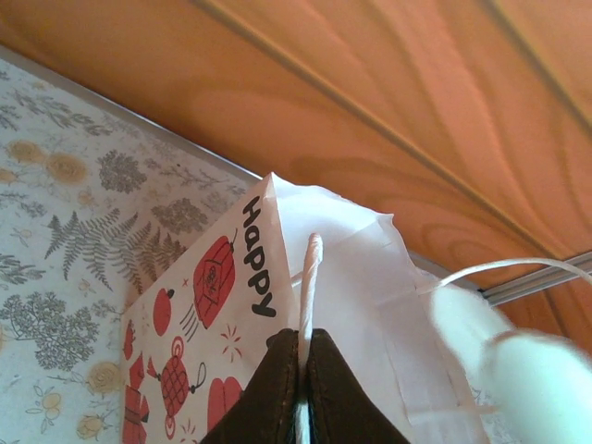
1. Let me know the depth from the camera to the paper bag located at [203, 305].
8.4in
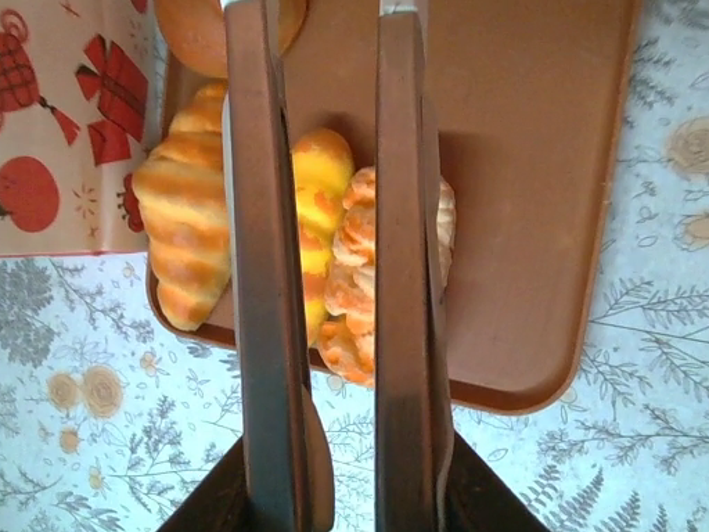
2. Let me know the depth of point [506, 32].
11.0in
